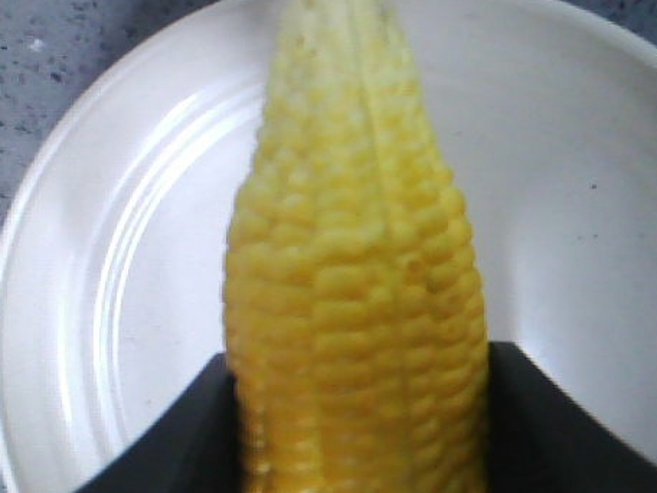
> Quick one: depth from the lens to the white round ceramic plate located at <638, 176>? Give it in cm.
Looks like 13.6 cm.
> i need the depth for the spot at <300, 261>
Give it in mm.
Its depth is about 96 mm.
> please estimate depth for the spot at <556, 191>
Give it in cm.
The depth is 14.1 cm.
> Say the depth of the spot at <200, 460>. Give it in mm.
It's 87 mm away.
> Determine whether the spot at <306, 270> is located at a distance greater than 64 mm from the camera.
yes
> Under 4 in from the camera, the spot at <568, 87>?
no
